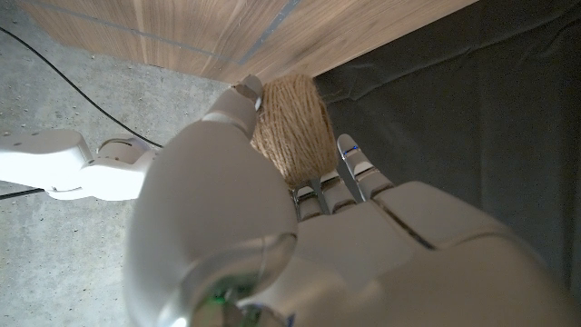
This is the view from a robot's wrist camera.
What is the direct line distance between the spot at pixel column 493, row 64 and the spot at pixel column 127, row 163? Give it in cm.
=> 58.6 cm
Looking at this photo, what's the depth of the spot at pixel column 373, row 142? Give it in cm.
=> 53.0 cm
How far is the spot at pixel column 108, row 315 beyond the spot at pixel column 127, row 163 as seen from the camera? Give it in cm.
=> 39.7 cm
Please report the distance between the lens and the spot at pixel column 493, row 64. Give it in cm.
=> 32.7 cm
